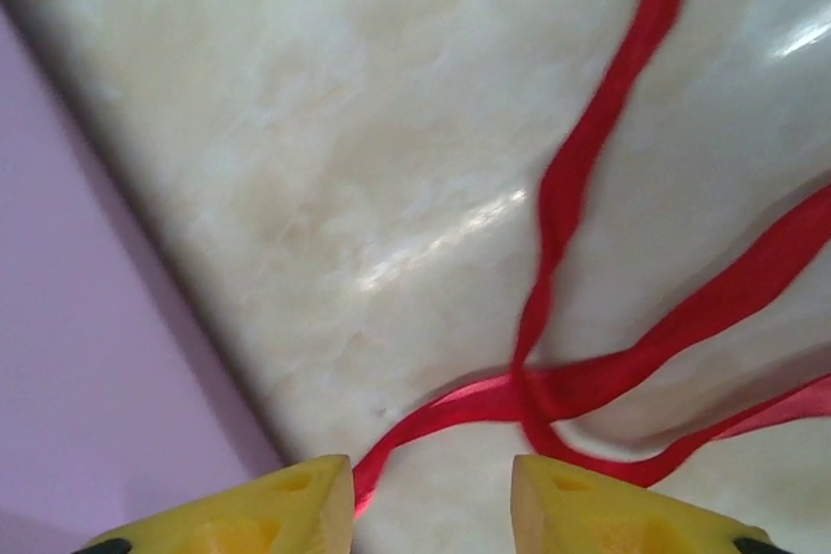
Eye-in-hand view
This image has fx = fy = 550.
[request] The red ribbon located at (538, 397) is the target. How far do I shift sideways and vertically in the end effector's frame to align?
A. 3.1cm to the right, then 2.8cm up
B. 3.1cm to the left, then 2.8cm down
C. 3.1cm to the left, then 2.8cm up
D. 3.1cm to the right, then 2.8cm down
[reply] D
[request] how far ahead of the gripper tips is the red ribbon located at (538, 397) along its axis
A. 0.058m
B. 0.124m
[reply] A
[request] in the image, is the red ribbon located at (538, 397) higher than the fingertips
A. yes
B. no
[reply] A
